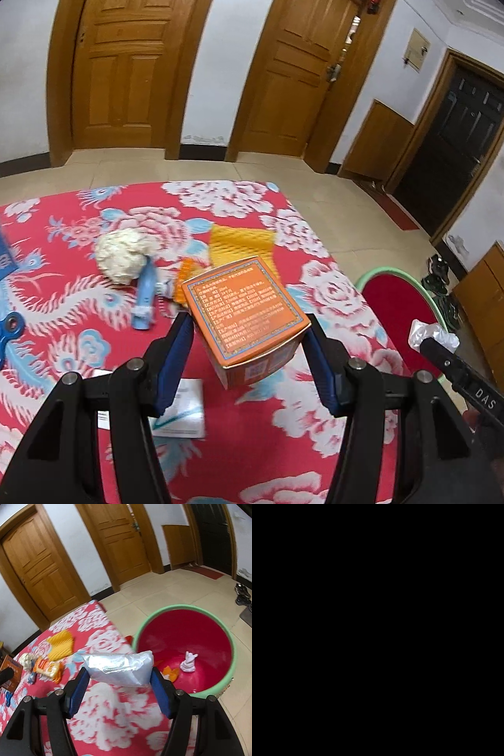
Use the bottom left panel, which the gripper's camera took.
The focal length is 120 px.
Which one is more distant from the lens: the orange scrap at column 171, row 673 or the silvery plastic bag at column 120, row 667?
Probably the orange scrap.
Can you tell if the orange snack packet at column 49, row 669 is more than 100 millimetres away from the camera? Answer yes or no.
Yes.
Where along the depth axis is the crumpled white tissue at column 188, row 662, counting from the camera?
The depth is 380 millimetres.
depth check: the spot at column 133, row 661 beyond the spot at column 56, row 691? Answer yes or no.
Yes.
Is the spot at column 47, row 575 in excess of 700 millimetres from the lens? Answer yes or no.
Yes.
What distance is the spot at column 170, row 550 from the camera at?
About 1656 millimetres.
Distance from the orange scrap at column 171, row 673 to the orange snack packet at column 49, row 669?
403 millimetres
what is distance of the spot at column 47, row 599 to the camera
That's 1611 millimetres.
